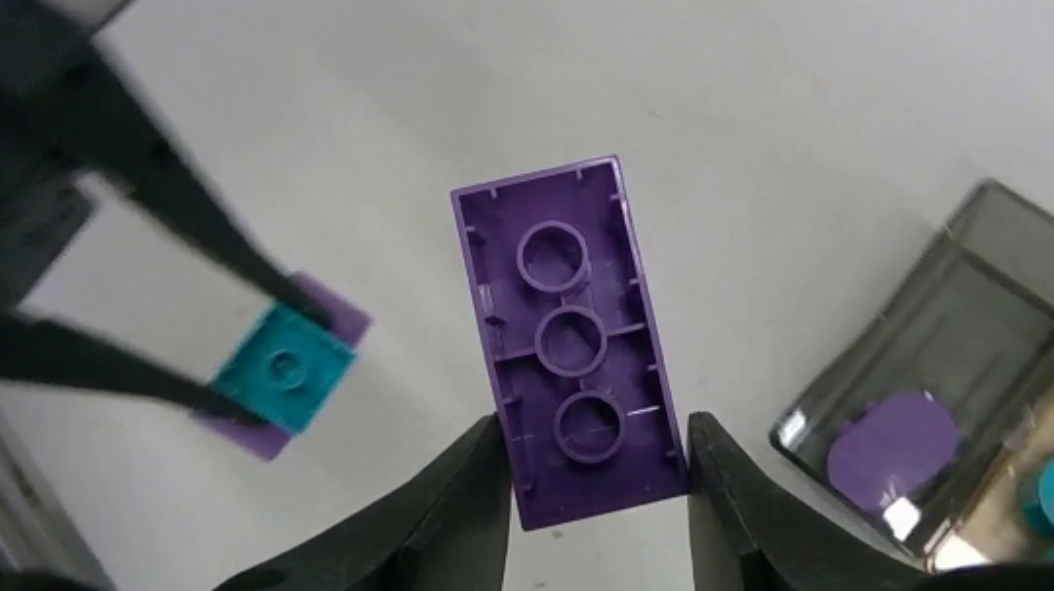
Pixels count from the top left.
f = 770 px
Would a depth camera at this viewpoint give the teal flower-printed lego at column 287, row 365 a greater depth reading than the purple lego at column 561, row 301?
Answer: yes
If the purple lego at column 561, row 301 stays put and the teal flower-printed lego at column 287, row 365 is nudged so they separate, which way is the teal flower-printed lego at column 287, row 365 nudged, right or left, as the camera sees it?
Answer: left
Would the purple lego at column 561, row 301 need a longer hook than the teal flower-printed lego at column 287, row 365 to pull it in to the camera?
Answer: no
If a vertical crop line were drawn between the purple lego at column 561, row 301 and the teal flower-printed lego at column 287, row 365, which side, right or left, should you keep to retain the purple lego at column 561, row 301?
Answer: right
